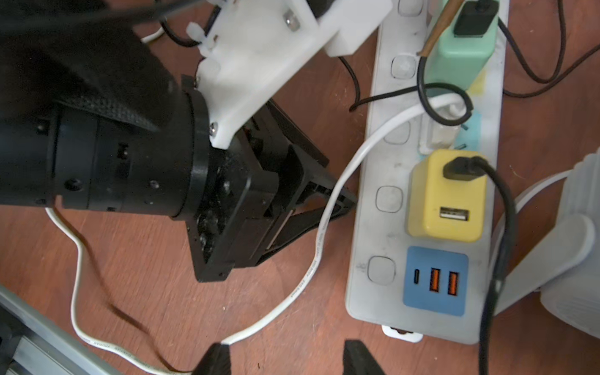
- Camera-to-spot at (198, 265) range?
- approximately 13.6 cm
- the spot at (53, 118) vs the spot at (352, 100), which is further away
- the spot at (352, 100)
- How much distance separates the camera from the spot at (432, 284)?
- approximately 17.2 cm
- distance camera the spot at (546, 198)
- approximately 19.2 cm
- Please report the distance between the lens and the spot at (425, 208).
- approximately 14.4 cm
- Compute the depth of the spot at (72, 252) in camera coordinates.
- approximately 25.2 cm
